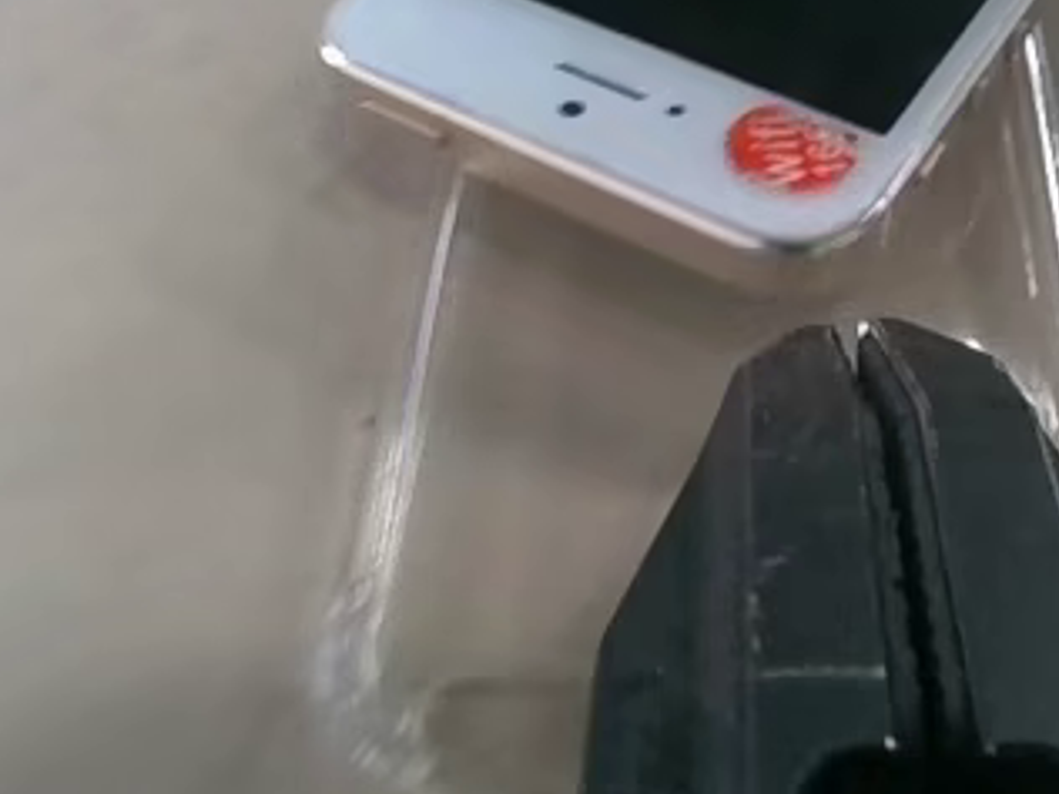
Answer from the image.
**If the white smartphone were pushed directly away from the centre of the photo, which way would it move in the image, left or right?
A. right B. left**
A.

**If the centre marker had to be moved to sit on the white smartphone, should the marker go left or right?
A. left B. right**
B.

